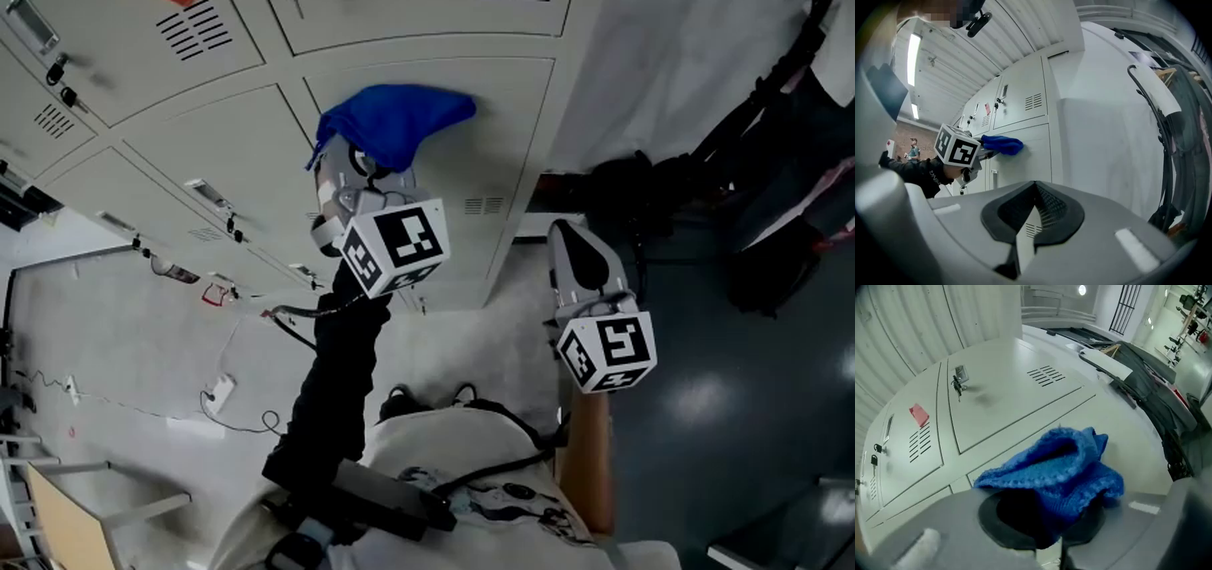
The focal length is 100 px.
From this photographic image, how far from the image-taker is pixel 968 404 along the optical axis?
0.514 ft

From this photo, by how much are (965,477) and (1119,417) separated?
267 millimetres

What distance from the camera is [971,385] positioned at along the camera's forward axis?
0.181m

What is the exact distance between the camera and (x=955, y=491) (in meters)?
0.094

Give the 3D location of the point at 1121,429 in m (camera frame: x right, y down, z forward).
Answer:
(0.155, 0.002, 0.141)

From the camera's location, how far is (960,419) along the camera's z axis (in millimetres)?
142

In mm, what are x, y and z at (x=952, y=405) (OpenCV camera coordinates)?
(-150, -40, 155)

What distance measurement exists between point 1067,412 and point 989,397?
5.37 inches

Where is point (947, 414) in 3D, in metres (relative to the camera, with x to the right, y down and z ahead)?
(-0.153, -0.022, 0.146)

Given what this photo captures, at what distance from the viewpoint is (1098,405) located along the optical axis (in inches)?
6.42

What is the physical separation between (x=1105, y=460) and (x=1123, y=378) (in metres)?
0.772

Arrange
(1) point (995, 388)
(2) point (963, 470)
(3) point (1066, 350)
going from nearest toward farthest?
(2) point (963, 470) < (1) point (995, 388) < (3) point (1066, 350)

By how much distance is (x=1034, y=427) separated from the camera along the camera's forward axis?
13.9cm

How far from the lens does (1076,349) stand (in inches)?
47.39

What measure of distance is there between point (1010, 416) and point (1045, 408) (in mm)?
56

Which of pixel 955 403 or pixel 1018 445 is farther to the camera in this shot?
pixel 955 403

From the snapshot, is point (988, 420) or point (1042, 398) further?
point (1042, 398)

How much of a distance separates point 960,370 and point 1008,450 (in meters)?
0.263

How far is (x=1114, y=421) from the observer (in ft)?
0.485

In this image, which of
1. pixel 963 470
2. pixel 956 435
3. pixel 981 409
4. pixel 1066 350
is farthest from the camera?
pixel 1066 350

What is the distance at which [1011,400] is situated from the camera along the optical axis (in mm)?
161

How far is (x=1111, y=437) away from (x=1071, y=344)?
1.933 meters

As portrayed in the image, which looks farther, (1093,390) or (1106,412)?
(1093,390)
